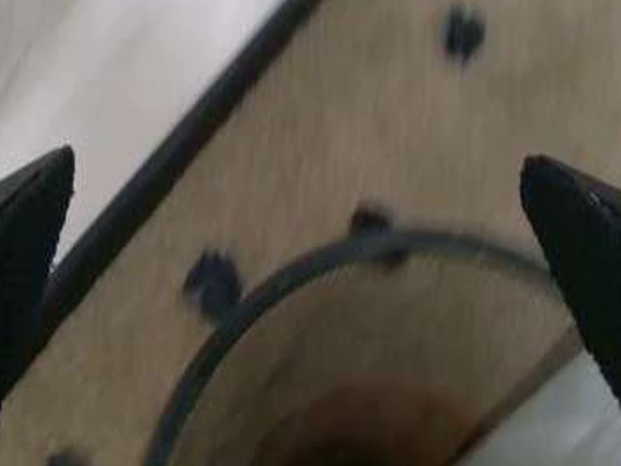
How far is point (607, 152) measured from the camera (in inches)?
22.03

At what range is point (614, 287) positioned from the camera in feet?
0.32

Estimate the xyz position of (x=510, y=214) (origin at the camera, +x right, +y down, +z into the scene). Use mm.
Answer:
(180, -14, 536)

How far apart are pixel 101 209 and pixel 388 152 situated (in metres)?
0.27

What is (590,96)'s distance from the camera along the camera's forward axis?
580 mm

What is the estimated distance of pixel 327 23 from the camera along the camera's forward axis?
0.59 meters

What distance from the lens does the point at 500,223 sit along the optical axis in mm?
533

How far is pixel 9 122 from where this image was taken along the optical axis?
0.32 metres

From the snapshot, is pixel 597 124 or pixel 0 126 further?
pixel 597 124

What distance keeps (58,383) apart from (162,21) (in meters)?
0.24

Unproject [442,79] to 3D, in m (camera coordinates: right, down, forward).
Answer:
(0.131, -0.117, 0.578)

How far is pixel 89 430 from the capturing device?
17.49 inches

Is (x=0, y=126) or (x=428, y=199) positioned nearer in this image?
(x=0, y=126)

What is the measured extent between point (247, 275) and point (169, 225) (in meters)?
0.08

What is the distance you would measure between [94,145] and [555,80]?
1.470ft

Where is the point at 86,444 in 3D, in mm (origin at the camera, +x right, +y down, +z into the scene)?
(-178, 125, 441)

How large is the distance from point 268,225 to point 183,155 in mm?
93

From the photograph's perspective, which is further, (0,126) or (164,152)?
(164,152)

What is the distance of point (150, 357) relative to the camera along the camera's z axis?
0.47 meters

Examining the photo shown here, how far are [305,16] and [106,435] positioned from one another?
1.188 feet

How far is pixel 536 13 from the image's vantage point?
613 mm
